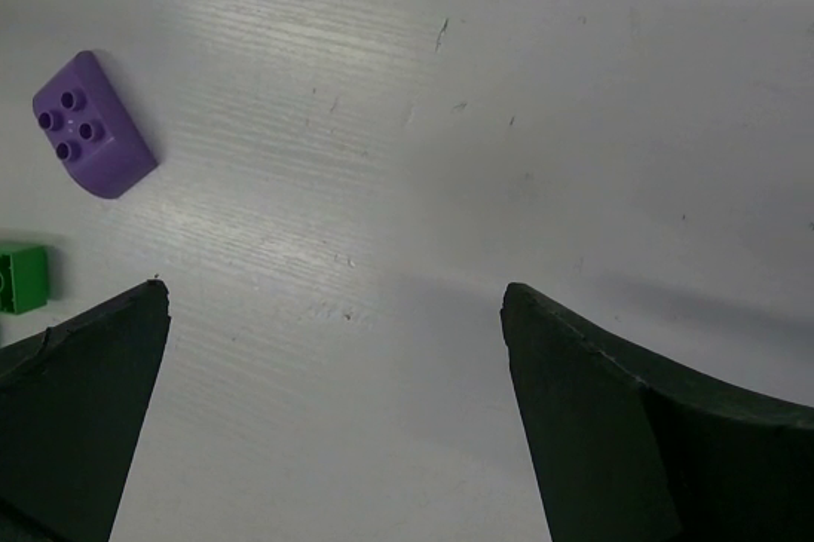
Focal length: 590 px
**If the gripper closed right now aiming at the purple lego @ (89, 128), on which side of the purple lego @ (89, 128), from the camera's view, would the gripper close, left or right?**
Right

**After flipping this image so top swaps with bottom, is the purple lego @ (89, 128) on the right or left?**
Left

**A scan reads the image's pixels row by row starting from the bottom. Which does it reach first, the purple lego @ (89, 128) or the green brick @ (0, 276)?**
The green brick

